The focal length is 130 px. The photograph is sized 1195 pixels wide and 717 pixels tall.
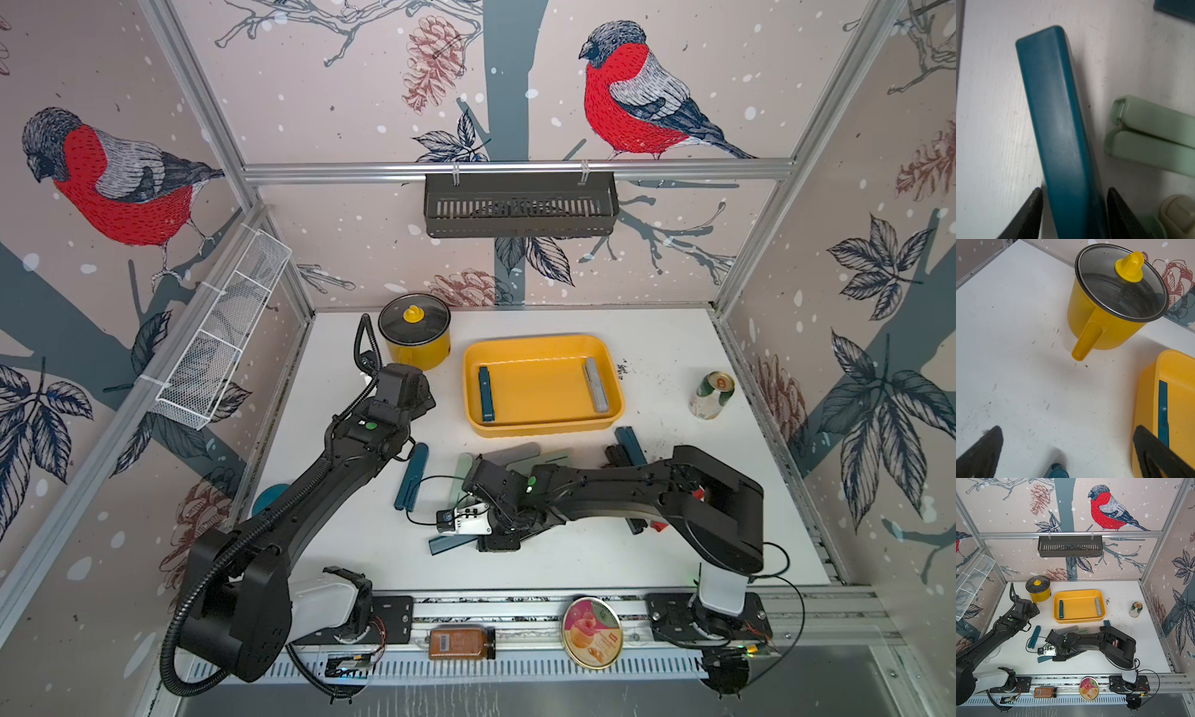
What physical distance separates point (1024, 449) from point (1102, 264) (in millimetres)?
305

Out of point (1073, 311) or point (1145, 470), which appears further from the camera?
point (1073, 311)

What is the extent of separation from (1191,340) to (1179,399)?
0.642ft

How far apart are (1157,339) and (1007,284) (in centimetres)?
41.0

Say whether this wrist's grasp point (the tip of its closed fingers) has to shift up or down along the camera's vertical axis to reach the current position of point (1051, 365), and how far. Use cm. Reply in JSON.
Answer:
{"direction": "up", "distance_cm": 3.5}

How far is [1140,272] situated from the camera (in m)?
0.22

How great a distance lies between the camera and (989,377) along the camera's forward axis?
0.754ft

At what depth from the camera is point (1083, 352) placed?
0.789ft

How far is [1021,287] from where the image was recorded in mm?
323

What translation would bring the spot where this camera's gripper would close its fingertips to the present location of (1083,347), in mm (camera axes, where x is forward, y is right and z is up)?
(136, 20, 67)

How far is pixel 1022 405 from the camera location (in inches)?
8.99

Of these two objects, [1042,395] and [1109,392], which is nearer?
[1042,395]

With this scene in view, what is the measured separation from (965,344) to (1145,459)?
304 mm

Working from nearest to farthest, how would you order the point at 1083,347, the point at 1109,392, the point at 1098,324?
the point at 1098,324, the point at 1083,347, the point at 1109,392

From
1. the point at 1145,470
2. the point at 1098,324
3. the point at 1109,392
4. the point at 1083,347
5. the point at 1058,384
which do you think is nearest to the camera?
the point at 1145,470

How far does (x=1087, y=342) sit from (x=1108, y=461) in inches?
7.56

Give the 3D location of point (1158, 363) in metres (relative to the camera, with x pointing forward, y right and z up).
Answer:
(0.247, 0.146, -0.009)

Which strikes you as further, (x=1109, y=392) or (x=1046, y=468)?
(x=1109, y=392)

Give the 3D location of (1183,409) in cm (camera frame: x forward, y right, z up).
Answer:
(30.7, 23.2, -10.3)

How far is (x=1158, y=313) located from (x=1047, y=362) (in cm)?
20.8

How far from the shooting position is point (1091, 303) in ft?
0.65

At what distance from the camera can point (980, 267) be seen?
0.37 metres

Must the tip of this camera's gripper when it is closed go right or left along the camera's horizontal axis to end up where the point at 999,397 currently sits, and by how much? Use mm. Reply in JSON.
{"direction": "left", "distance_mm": 125}

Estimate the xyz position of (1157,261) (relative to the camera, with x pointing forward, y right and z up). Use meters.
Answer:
(0.361, 0.215, 0.240)

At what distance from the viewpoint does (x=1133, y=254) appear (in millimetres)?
200

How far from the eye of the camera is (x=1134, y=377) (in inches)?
12.18

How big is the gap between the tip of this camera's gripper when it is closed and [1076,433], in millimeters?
158
